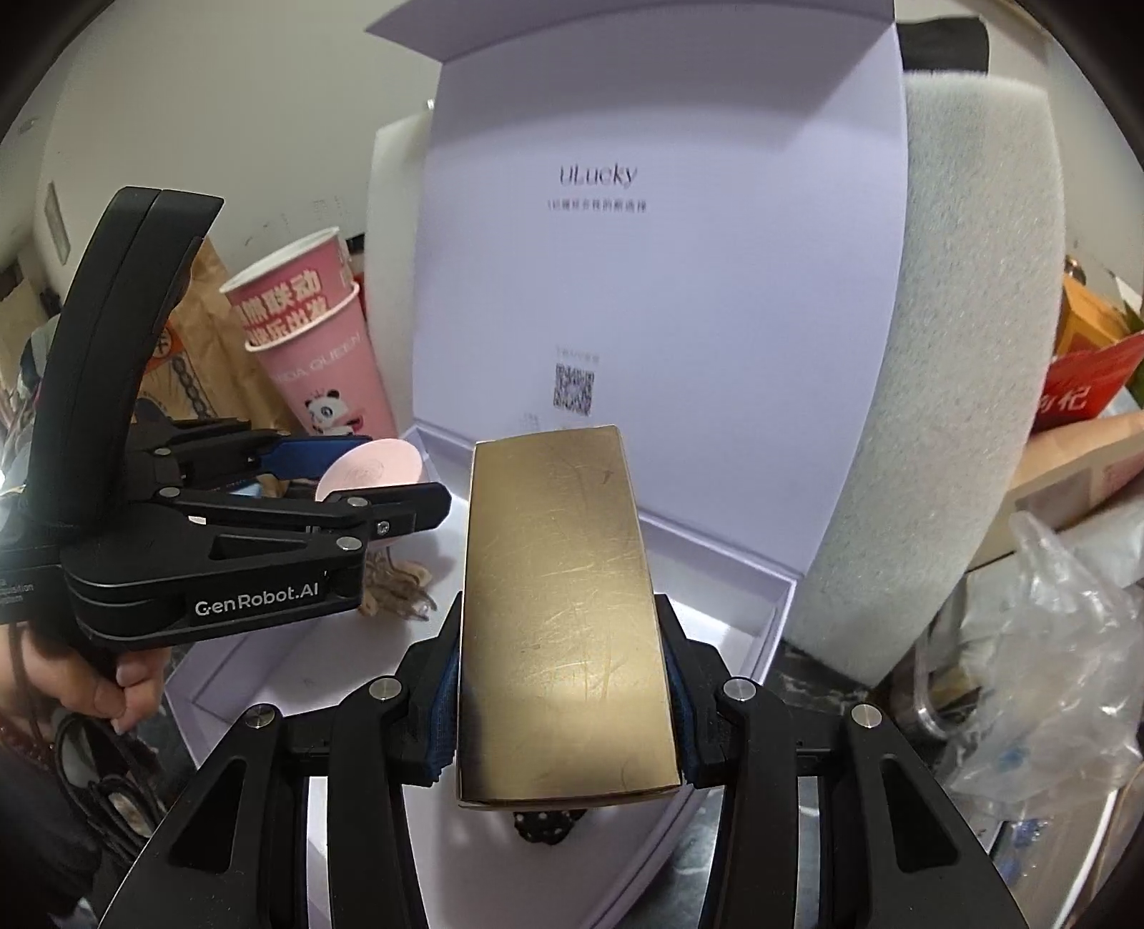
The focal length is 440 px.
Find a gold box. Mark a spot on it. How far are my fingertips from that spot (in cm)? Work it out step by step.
Where the fingertips would meet: at (567, 609), depth ~ 12.9 cm
Gold box: at (565, 707), depth ~ 7.9 cm
Ahead = object depth - fingertip depth = 7.9 - 12.9 = -5.0 cm
Right of the fingertips ~ -0.1 cm
Down from the fingertips ~ 0.7 cm
Straight-line distance = sqrt(ahead**2 + right**2 + down**2) = sqrt((-5.0)**2 + (-0.1)**2 + 0.7**2) = 5.0 cm
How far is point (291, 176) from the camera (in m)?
0.40
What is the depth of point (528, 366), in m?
0.19
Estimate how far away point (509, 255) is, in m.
0.17
